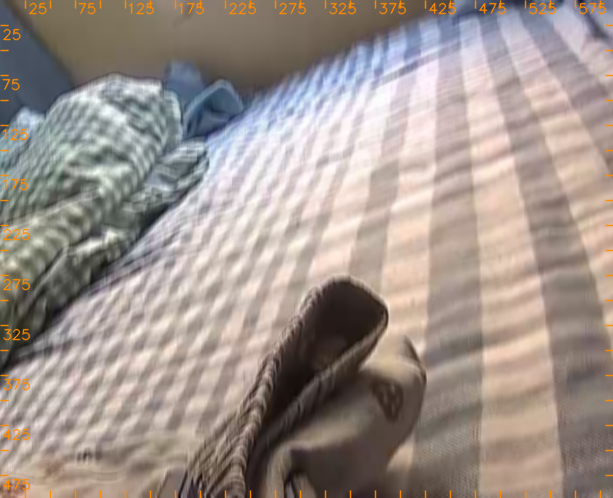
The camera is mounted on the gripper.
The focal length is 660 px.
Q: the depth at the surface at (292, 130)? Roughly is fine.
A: 90 centimetres
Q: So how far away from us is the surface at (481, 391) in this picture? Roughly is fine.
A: 28 centimetres
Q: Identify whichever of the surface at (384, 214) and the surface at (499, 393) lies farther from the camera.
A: The surface at (384, 214)
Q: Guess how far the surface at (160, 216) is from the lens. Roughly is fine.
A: 86 centimetres
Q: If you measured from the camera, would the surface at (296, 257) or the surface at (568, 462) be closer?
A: The surface at (568, 462)
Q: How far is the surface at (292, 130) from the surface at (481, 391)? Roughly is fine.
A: 66 centimetres
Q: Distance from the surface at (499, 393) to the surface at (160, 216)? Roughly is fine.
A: 66 centimetres
